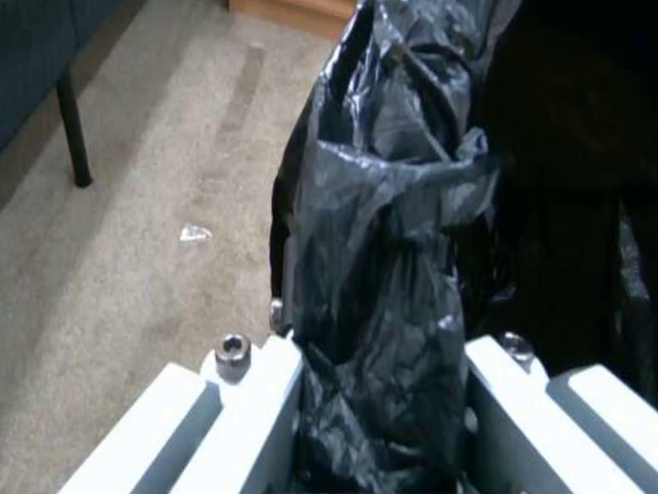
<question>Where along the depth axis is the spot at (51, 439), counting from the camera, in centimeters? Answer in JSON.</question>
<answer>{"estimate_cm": 47.6}</answer>
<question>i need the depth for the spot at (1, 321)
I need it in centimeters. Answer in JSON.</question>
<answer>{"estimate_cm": 53.4}</answer>
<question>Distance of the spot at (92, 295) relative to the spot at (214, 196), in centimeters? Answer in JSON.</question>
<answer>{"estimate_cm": 24.3}</answer>
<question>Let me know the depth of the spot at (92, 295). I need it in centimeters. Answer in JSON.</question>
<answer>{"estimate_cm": 58.7}</answer>
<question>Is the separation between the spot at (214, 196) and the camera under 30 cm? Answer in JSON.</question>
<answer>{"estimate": false}</answer>
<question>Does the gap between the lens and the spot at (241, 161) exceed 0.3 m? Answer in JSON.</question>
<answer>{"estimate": true}</answer>
